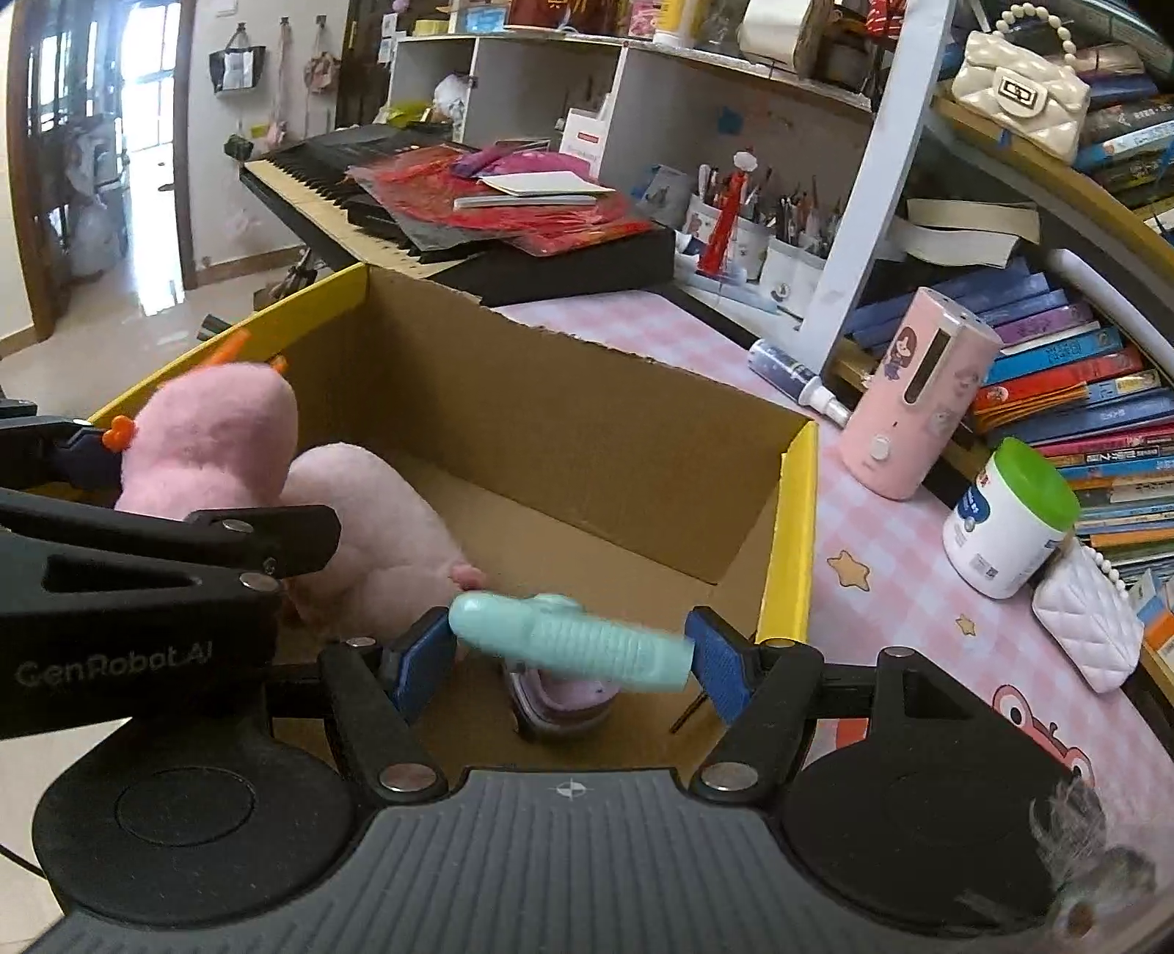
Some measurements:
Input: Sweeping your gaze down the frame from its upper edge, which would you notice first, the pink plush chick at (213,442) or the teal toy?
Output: the pink plush chick
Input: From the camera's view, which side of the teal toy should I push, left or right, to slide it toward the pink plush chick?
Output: right
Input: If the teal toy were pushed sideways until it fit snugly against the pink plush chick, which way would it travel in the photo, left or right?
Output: left
